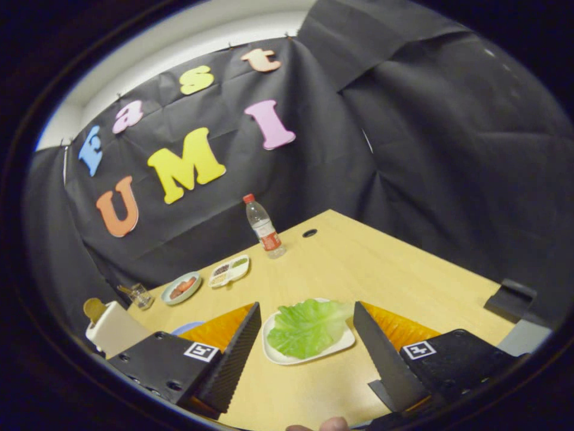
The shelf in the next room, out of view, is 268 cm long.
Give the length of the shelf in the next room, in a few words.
268 cm
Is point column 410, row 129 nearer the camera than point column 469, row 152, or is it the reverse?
Point column 469, row 152.
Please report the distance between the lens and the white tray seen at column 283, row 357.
20.7 centimeters.
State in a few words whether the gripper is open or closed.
The gripper is open.
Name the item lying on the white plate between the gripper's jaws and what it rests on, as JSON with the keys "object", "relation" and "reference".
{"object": "green lettuce leaf", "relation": "on", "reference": "white plate"}
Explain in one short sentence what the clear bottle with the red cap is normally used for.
It is normally used for holding a drink.
